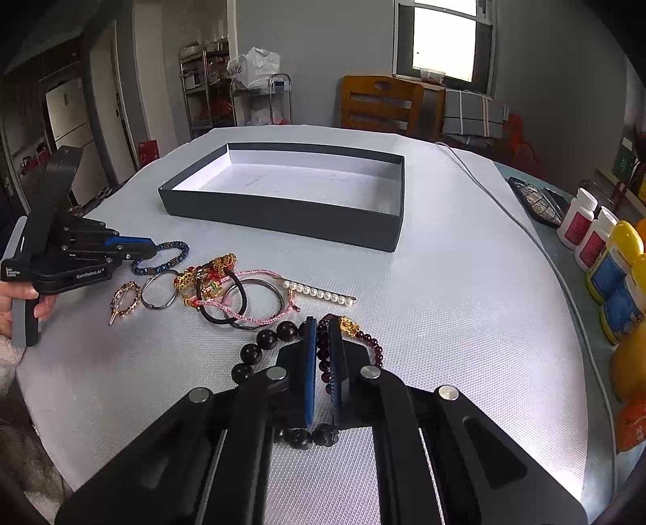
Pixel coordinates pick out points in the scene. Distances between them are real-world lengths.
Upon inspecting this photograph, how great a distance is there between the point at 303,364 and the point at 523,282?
251 mm

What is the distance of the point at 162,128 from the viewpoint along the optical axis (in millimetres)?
1782

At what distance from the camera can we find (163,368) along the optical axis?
5.66 inches

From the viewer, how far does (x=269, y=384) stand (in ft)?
0.221

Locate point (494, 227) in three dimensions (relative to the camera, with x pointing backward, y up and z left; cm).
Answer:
(-26.4, 4.8, -22.9)

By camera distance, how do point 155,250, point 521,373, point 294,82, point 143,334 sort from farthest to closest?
point 294,82
point 155,250
point 143,334
point 521,373

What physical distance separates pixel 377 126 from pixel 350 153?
944 millimetres

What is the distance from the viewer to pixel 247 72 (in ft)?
2.937

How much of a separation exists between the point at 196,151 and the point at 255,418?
1.971ft

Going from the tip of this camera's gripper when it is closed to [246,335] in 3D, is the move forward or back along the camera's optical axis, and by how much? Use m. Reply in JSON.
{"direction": "forward", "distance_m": 0.039}

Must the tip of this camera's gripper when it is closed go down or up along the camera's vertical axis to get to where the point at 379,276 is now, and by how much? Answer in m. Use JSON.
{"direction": "up", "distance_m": 0.026}

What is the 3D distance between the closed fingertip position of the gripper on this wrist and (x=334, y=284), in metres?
0.077

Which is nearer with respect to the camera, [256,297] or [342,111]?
[256,297]

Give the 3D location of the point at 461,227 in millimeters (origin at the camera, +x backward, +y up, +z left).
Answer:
(-260, 44, -169)

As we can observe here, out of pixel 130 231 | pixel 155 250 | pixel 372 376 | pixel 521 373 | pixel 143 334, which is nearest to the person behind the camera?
pixel 372 376

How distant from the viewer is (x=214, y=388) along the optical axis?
0.453ft

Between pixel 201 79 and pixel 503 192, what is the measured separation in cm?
260.7

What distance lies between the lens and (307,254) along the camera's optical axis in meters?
0.229

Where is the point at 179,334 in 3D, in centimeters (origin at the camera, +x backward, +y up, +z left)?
(-16.6, -5.4, 10.9)

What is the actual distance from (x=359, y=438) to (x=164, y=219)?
0.328m

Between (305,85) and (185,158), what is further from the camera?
(305,85)

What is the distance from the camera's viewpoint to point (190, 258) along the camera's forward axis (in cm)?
22.7

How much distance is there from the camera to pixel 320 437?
109 mm

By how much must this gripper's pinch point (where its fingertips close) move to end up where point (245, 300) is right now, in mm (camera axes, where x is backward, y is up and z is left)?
(-54, 9, 58)

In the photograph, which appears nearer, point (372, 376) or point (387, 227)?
point (372, 376)

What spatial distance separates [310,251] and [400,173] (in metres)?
0.198

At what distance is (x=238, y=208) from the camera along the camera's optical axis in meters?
0.245
